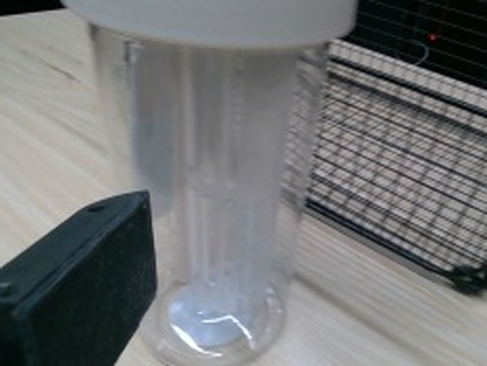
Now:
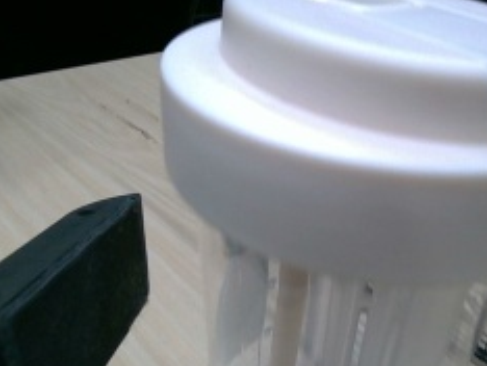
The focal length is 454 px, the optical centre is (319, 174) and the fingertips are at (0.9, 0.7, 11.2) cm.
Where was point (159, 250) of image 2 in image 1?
[81, 165]
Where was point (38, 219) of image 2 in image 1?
out of view
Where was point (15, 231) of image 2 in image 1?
out of view
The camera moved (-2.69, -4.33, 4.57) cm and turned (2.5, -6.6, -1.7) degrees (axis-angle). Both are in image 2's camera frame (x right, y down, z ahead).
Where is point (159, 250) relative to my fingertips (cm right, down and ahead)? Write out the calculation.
Same point in image 1: (81, 165)
Lens distortion: small
With the camera's turn undone = (81, 165) rotated by (-2.5, 6.6, 1.7) degrees = (144, 179)
Parallax in y = 179 - 250 = -71 px
Pixels from centre = 179 - 174 = 5 px
Depth = (focal length * move down - pixels from centre * move ahead) / parallax = (454 * (-4.33) - 5 * 4.57) / (-71) = (-1965.82 - 22.85) / (-71) = -1988.67 / (-71) = 28.0 cm
Right of the camera = (x - centre x) * depth / focal length = (159 - 319) * 28.0 / 454 = -9.9 cm
Down from the camera = (y - centre y) * depth / focal length = (250 - 174) * 28.0 / 454 = 4.7 cm
Offset = (right, down, depth) - fingertips = (-9.9, 4.7, 28.0) - (0.9, 0.7, 11.2) = (-10.8, 4.0, 16.8) cm
Would the fingertips close on that exact spot? no
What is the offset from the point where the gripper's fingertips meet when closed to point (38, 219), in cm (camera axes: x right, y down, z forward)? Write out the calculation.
Same point in image 1: out of view, so can't triangulate
Depth: about 28.9 cm
Right of the camera: about -18.1 cm
Down from the camera: about 2.9 cm
Offset = (right, down, depth) - fingertips = (-18.1, 2.9, 28.9) - (0.9, 0.7, 11.2) = (-19.0, 2.2, 17.7) cm
Would the fingertips close on that exact spot? no
